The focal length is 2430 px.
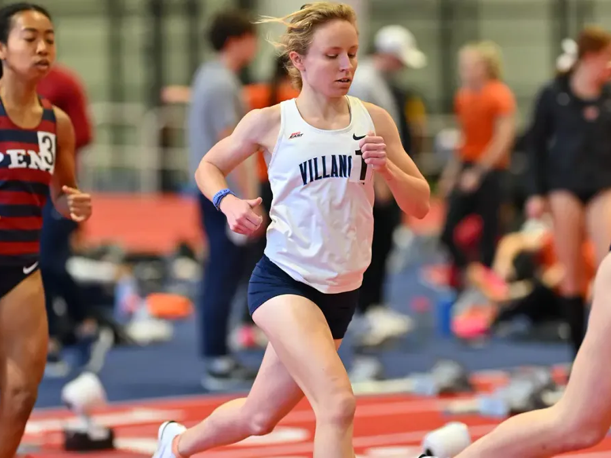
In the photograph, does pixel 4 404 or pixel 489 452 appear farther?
pixel 4 404

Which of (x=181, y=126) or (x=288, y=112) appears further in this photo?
(x=181, y=126)

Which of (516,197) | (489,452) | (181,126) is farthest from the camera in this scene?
(181,126)

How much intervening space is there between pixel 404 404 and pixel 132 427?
6.42 ft

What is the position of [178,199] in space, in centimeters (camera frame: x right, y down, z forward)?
(-244, -58, 4680)

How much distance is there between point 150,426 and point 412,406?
1827 millimetres

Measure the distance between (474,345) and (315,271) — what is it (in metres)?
10.7

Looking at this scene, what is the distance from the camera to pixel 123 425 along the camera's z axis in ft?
46.0

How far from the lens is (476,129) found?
74.0 feet

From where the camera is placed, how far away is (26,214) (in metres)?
10.3

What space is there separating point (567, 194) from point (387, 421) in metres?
1.82

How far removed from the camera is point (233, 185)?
52.7 feet

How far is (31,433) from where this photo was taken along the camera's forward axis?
13.5m

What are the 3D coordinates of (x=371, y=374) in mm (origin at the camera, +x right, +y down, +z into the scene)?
(444, 978, 16299)

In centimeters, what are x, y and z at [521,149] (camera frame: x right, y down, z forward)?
(275, -101, 3100)

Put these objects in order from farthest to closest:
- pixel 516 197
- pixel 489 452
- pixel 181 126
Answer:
pixel 181 126
pixel 516 197
pixel 489 452

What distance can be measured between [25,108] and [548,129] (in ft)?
18.6

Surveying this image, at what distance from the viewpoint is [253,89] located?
758 inches

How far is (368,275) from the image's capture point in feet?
59.4

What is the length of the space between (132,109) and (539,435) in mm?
46633

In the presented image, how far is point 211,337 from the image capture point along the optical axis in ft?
54.3

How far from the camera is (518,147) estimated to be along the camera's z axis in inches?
1167
